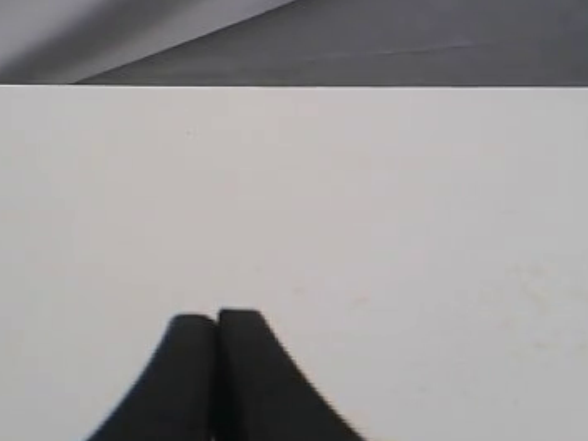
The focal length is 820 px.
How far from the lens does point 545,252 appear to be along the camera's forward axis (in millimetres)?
484

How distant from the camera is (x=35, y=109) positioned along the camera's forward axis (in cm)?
65.1

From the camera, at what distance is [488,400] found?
1.254ft

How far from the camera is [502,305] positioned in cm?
44.2

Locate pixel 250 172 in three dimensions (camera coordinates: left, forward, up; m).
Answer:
(0.030, 0.561, 0.033)

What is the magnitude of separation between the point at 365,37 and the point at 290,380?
1.09m

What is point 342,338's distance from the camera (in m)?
0.41

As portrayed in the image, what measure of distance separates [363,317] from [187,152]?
0.708ft

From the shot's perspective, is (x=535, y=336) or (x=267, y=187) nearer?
(x=535, y=336)

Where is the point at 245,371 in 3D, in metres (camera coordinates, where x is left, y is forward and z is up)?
(0.006, 0.096, -0.018)

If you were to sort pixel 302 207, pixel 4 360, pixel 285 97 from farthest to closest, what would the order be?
pixel 285 97
pixel 302 207
pixel 4 360

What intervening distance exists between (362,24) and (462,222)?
68.7cm

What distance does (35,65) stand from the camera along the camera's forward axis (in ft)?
3.77

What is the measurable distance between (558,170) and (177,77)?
2.351 feet

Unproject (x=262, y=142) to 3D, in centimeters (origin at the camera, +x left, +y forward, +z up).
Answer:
(2.3, 60.1, 5.8)

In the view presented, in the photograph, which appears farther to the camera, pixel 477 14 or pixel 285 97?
pixel 477 14

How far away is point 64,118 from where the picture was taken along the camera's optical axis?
63.5 centimetres

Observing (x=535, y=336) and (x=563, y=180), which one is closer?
(x=535, y=336)

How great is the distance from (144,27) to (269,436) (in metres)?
1.10

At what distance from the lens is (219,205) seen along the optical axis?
522mm

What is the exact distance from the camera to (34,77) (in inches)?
45.61

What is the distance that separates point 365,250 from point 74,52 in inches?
31.23

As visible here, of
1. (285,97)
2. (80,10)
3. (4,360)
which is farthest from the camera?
(80,10)
